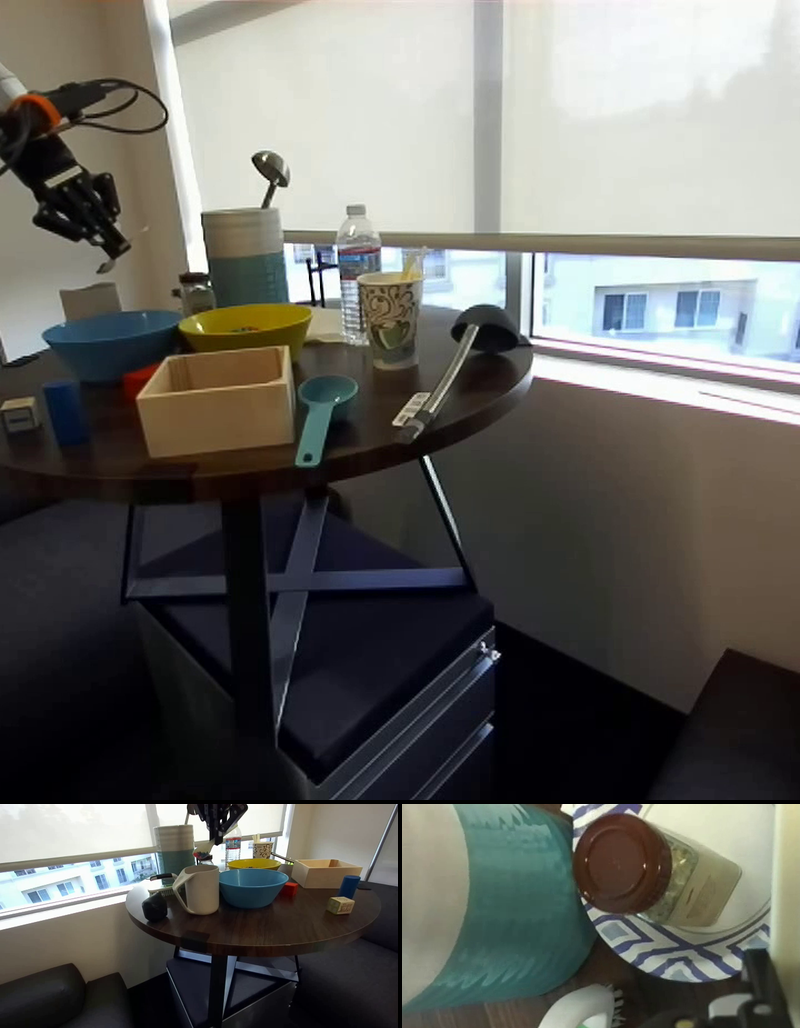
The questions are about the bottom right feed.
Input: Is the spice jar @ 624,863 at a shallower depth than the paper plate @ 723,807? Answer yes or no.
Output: Yes
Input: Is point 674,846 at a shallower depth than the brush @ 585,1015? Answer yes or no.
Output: Yes
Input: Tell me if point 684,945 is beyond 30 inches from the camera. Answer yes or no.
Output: No
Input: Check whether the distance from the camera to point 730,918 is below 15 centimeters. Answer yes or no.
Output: No
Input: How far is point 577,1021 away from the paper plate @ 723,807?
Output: About 15.5 centimeters
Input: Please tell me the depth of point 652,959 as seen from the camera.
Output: About 31.8 centimeters
